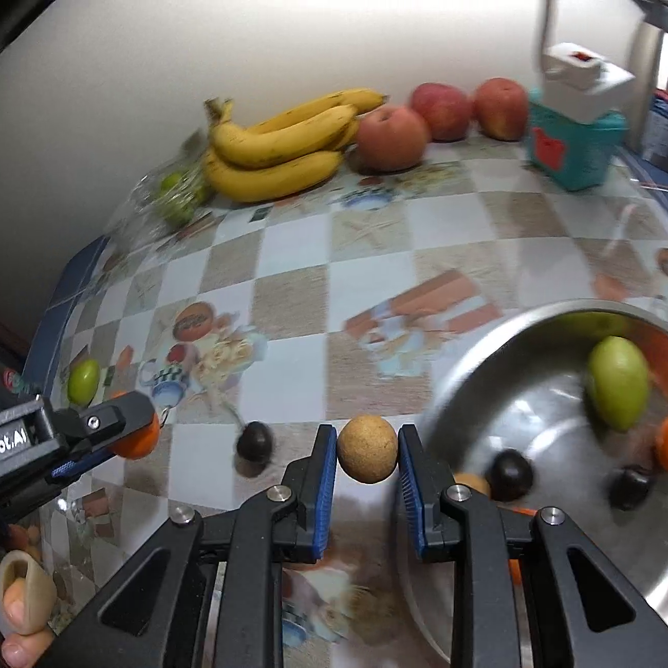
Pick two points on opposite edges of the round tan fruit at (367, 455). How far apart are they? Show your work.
True size ≈ 2.8 cm
Edge pixels: (367, 414), (367, 484)
Size in pixels = 484 - 414 = 70 px
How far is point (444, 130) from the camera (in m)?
0.27
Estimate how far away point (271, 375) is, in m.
0.21
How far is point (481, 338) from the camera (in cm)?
19.0
